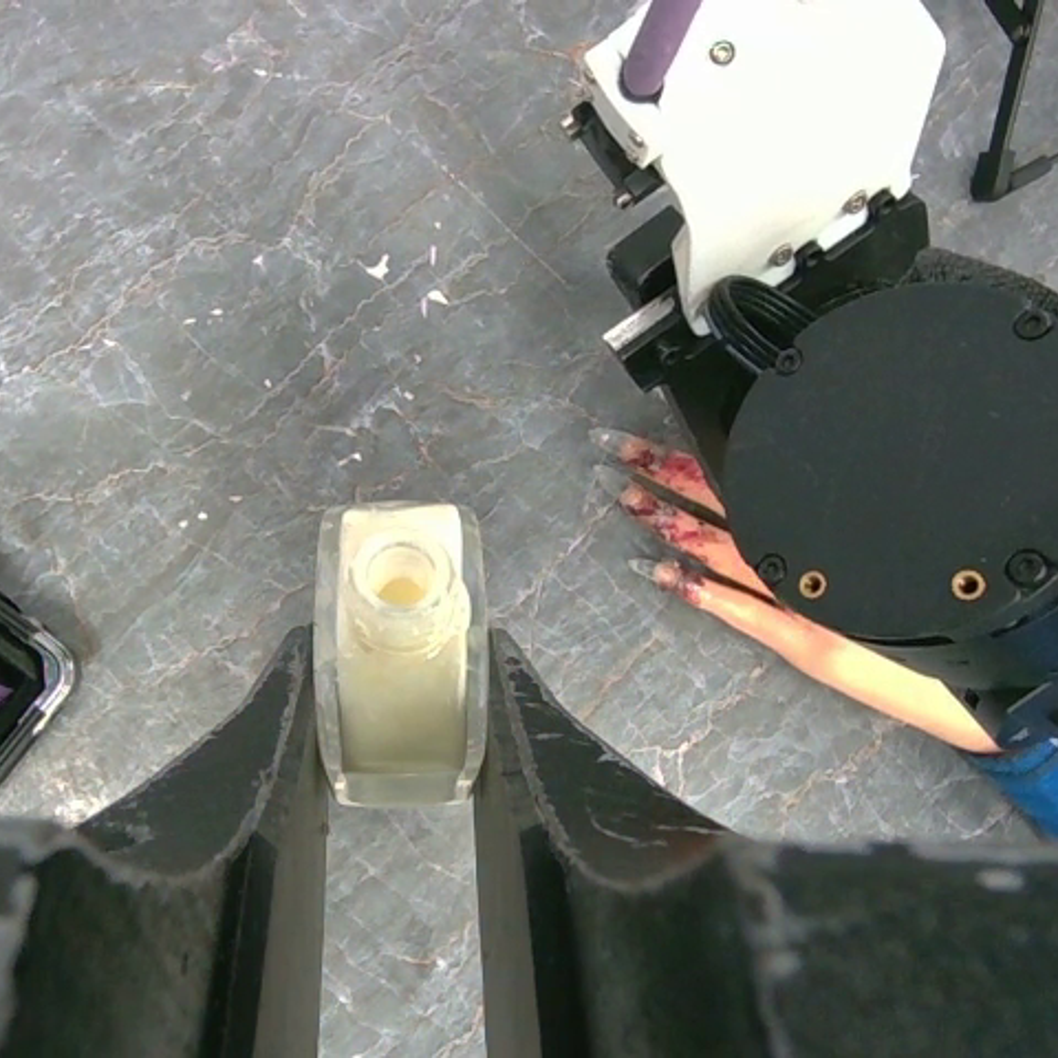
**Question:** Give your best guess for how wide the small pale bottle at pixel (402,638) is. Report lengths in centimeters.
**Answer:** 2.2 cm.

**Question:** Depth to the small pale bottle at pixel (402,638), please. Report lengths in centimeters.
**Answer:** 12.0 cm.

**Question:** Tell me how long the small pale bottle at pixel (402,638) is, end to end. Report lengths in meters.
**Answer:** 0.041 m.

